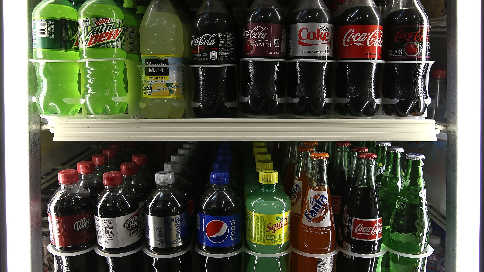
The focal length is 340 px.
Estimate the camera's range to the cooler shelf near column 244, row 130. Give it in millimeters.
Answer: I'd say 493 mm.
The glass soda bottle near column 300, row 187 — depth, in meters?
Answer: 0.608 m from the camera.
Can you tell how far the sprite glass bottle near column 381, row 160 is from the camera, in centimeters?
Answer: Depth: 69.4 cm.
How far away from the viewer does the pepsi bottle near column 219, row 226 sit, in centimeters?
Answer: It's 52.7 cm away.
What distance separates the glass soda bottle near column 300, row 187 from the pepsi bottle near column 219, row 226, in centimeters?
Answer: 16.6 cm or so.
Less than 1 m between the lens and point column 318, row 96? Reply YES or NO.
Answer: YES
